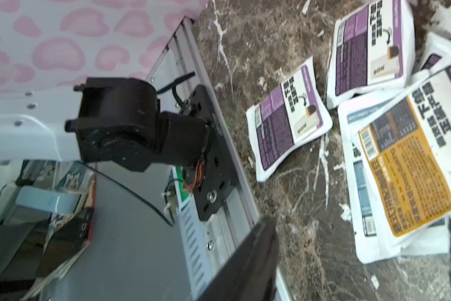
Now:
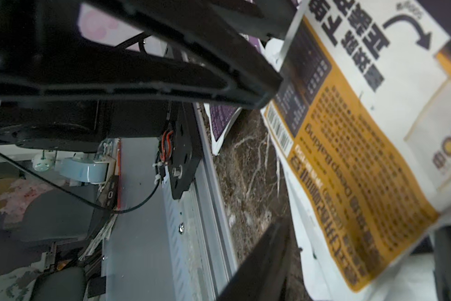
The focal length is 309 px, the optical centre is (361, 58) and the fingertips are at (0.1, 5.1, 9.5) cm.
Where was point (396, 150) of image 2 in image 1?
[443, 176]
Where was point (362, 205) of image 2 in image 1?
[415, 195]
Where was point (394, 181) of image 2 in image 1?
[437, 188]
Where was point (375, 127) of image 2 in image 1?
[435, 162]
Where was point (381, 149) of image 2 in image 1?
[435, 173]
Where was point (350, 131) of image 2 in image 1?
[419, 160]
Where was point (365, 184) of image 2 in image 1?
[420, 186]
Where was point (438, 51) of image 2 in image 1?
out of view
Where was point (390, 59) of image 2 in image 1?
out of view
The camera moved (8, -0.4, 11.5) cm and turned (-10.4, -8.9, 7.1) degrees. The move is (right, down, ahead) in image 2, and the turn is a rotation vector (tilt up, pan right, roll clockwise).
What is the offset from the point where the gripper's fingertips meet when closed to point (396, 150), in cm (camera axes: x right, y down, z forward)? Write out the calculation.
In image 1: (443, 176)
Lens distortion: small
Without the rotation = (443, 176) rotated by (10.4, 8.9, -7.1) degrees = (502, 106)
Shift in x = 502 − 396 = 106 px
Pixels from centre = 502 − 361 = 141 px
Depth = (focal length × move right − pixels from centre × move ahead) ÷ shift = (309 × 8 − 141 × 11.5) ÷ 106 = (2472 − 1621.5) ÷ 106 = 850.5 ÷ 106 = 8.0 cm
Right of the camera ≈ 0.9 cm
Down from the camera ≈ 2.2 cm
From the fingertips = (right, down, depth) − fingertips = (0.9, 2.2, 8.0) − (0.1, 5.1, 9.5) = (0.8, -2.9, -1.5) cm
Is that point where the fingertips would close? no
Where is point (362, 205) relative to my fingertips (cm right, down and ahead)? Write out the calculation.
In image 1: (415, 195)
Lens distortion: small
Without the rotation = (415, 195) rotated by (10.4, 8.9, -7.1) degrees = (475, 126)
Shift in x = 475 − 362 = 113 px
Pixels from centre = 475 − 361 = 114 px
Depth = (focal length × move right − pixels from centre × move ahead) ÷ shift = (309 × 8 − 114 × 11.5) ÷ 113 = (2472 − 1311) ÷ 113 = 1161 ÷ 113 = 10.3 cm
Right of the camera ≈ 0.0 cm
Down from the camera ≈ 4.6 cm
From the fingertips = (right, down, depth) − fingertips = (0.0, 4.6, 10.3) − (0.1, 5.1, 9.5) = (-0.1, -0.5, 0.8) cm
Is that point where the fingertips would close? maybe
